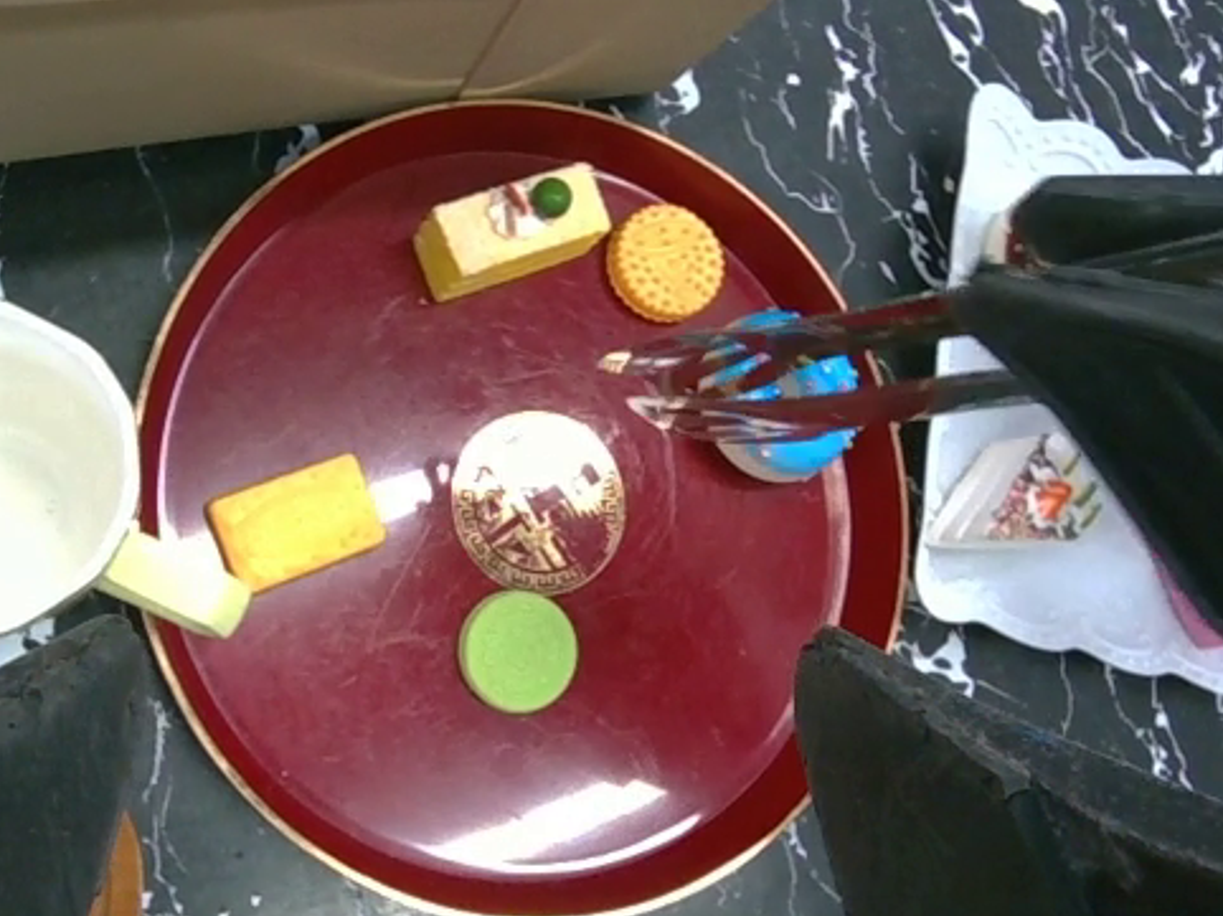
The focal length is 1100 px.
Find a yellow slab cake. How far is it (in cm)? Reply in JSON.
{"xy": [506, 232], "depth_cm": 39.0}
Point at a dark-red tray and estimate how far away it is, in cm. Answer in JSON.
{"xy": [559, 815], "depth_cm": 40.7}
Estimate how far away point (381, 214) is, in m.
0.414
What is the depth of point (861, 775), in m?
0.124
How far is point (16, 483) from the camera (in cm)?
26.2
